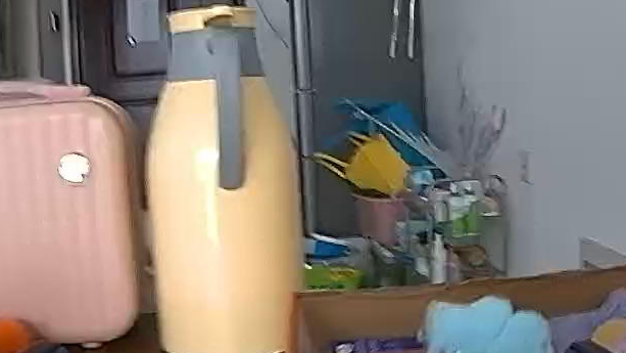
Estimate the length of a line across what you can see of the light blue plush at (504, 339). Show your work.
True size: about 8.4 cm
Edges: (424, 346), (550, 336)
Size in the image = sqrt((550 - 424)^2 + (346 - 336)^2) = 126 px
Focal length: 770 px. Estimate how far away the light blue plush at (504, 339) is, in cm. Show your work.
Depth = focal length * true size / size in the image = 770 * 8.4 / 126 = 51.3 cm
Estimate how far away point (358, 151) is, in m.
3.021
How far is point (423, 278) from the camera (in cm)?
244.9
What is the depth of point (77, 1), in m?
4.860
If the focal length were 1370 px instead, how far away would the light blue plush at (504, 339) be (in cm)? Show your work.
Depth = focal length * true size / size in the image = 1370 * 8.4 / 126 = 91.3 cm
